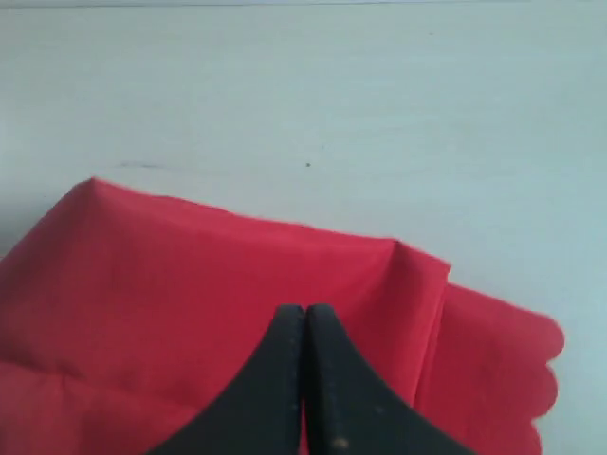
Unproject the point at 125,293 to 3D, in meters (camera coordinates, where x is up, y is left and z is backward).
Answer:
(-0.048, 0.101, -0.270)

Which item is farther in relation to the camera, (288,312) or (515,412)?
(515,412)

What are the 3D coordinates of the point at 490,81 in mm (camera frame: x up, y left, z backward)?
(98, -145, -361)

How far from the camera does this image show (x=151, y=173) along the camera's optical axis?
32.1 cm

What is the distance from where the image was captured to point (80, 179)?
0.317 meters

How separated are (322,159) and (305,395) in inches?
9.54

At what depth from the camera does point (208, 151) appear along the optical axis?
329mm

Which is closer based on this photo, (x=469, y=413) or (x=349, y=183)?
(x=469, y=413)

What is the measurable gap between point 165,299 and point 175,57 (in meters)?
0.184

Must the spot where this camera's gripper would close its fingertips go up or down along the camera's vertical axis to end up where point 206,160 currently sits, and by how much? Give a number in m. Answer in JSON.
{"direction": "up", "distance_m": 0.068}

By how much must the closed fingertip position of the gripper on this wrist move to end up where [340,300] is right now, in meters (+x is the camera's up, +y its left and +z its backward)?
(-0.020, -0.022, -0.159)

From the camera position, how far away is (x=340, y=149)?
1.101 ft

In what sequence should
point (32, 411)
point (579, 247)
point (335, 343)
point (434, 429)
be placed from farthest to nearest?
1. point (579, 247)
2. point (32, 411)
3. point (335, 343)
4. point (434, 429)

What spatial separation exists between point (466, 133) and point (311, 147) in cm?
11.5

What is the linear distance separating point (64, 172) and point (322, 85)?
0.191 m

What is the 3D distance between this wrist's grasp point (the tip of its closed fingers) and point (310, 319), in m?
0.017

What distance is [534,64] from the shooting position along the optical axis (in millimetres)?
369

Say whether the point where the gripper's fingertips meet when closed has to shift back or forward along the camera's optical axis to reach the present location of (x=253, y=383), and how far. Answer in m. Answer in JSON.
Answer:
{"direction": "back", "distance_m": 0.040}

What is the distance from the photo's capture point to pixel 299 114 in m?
0.343

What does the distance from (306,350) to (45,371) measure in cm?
21.7

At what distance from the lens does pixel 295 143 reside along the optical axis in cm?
33.5

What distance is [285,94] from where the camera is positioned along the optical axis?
347 millimetres

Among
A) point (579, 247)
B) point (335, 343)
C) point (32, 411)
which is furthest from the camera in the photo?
point (579, 247)

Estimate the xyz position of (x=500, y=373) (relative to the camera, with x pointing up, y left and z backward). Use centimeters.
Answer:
(-9.5, -11.6, -27.5)

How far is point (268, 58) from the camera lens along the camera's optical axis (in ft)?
1.168

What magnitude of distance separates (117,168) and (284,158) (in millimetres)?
114

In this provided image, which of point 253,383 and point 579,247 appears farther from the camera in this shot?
point 579,247
